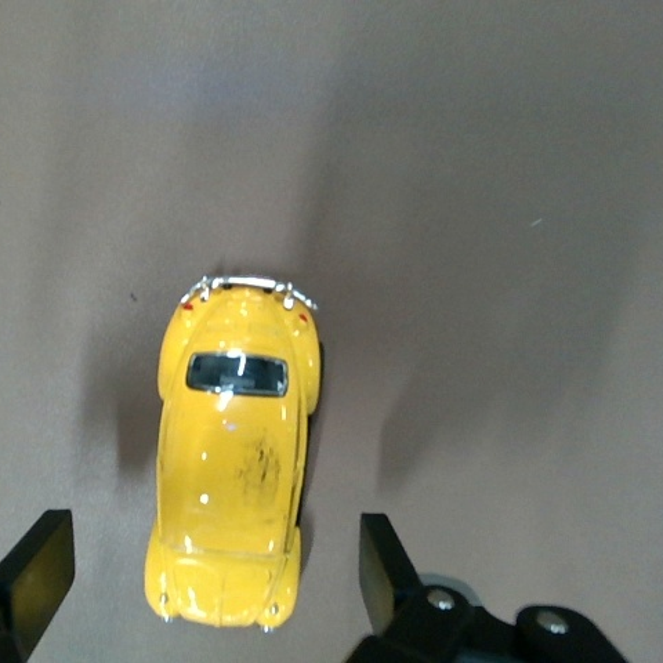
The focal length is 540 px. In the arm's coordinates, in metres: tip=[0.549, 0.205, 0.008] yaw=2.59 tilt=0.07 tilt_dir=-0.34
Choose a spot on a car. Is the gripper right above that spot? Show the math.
Car: pixel (232, 477)
Spot straight below the gripper: (221, 528)
Error right in the picture ≈ 0.006 m
Error up in the picture ≈ 0.025 m
Picture right, in the arm's axes = (cos(yaw), sin(yaw)) = (cos(2.59), sin(2.59)) = (-0.852, 0.524)
Picture up, in the arm's axes = (-sin(yaw), cos(yaw)) = (-0.524, -0.852)
Move = error right × picture right + error up × picture up = 0.006 × (-0.852, 0.524) + 0.025 × (-0.524, -0.852) = (-0.018, -0.018) m
Target = tip + move = (0.549, 0.205) + (-0.018, -0.018) = (0.531, 0.187) m
Distance to move = √((-0.018)² + (-0.018)²) = 0.025 m
Lined up (within 0.02 m)? 0.025 ≥ 0.02, so no
